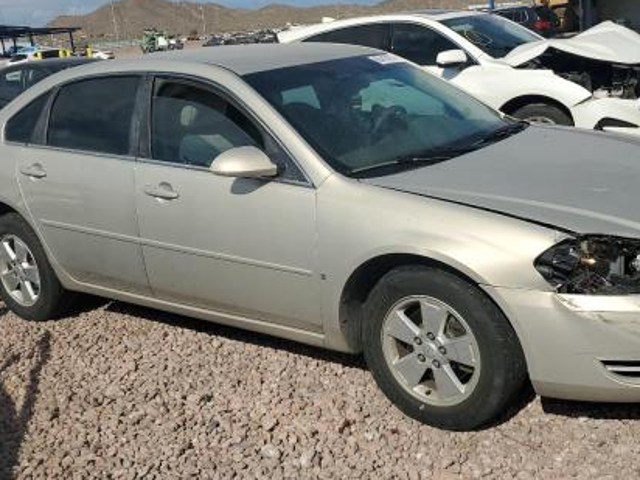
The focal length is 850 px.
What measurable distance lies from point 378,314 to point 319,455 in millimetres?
647

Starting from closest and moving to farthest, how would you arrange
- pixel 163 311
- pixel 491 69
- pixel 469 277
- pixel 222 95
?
1. pixel 469 277
2. pixel 222 95
3. pixel 163 311
4. pixel 491 69

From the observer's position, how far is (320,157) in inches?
156

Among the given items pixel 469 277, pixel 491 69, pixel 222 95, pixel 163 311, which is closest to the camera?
pixel 469 277

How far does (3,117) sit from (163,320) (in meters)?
1.65

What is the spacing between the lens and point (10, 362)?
497 cm

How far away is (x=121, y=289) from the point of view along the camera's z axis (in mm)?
4892

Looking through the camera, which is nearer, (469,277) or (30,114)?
(469,277)

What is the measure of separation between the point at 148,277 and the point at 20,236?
46.4 inches

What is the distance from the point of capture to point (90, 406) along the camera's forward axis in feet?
14.3

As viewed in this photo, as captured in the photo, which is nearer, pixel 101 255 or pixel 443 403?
pixel 443 403

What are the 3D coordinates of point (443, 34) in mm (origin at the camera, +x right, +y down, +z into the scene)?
(1274, -2114, 8736)

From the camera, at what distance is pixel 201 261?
4.34 meters

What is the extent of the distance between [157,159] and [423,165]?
4.71ft

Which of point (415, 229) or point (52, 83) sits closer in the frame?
point (415, 229)

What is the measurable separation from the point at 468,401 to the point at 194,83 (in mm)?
2172

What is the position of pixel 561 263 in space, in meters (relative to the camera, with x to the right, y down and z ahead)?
(0.93, 0.09, 3.26)

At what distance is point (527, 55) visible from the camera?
26.9ft

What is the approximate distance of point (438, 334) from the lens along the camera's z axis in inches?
139

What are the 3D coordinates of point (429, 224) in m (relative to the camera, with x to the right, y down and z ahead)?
(0.45, -0.06, 3.49)

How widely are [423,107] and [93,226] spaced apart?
6.37ft

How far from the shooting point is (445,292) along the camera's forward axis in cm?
344

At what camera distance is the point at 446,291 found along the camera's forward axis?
3.43m
